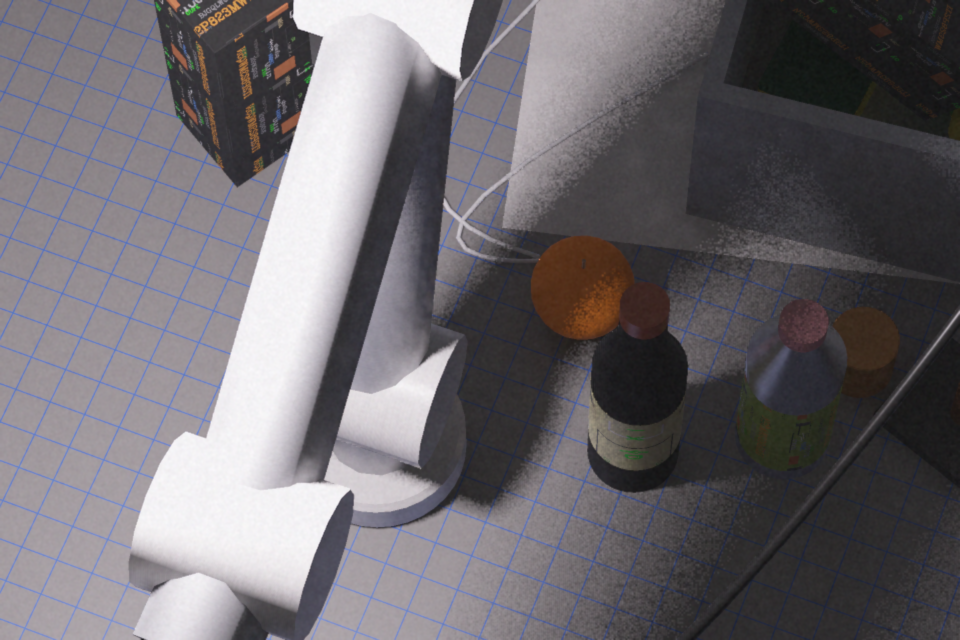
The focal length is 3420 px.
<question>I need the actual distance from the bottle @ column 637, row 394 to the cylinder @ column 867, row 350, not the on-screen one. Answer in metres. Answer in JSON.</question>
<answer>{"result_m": 0.20}</answer>
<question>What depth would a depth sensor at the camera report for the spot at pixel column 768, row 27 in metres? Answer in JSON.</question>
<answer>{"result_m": 2.36}</answer>
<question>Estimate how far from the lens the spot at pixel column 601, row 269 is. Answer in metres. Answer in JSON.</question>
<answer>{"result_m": 2.22}</answer>
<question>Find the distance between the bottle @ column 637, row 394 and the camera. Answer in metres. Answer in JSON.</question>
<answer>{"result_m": 2.09}</answer>
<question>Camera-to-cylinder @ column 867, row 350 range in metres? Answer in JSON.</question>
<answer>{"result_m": 2.21}</answer>
